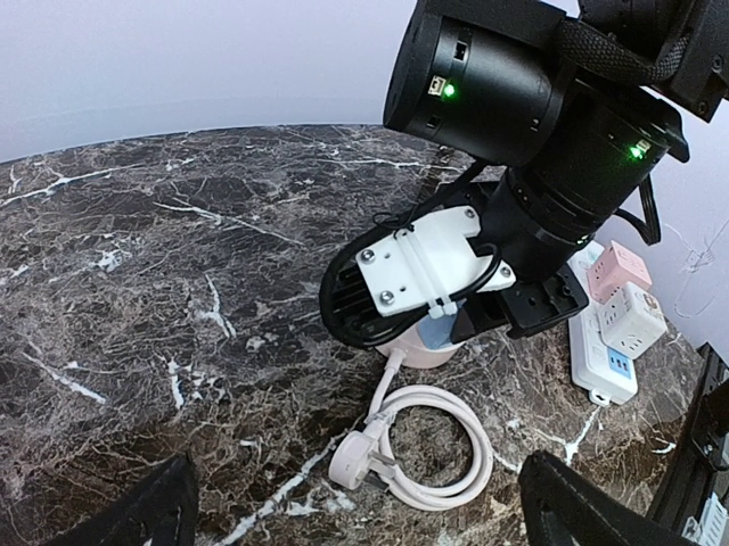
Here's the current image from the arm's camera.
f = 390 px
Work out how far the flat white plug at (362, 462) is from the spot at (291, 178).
36.3 centimetres
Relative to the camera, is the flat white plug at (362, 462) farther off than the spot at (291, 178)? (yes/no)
no
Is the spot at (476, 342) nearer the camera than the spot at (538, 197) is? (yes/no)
no
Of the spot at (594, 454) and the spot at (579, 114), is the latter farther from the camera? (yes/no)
no
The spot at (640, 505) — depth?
25.6 centimetres
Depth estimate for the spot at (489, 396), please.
31.6 centimetres
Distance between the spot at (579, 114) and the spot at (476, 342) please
26.3 centimetres
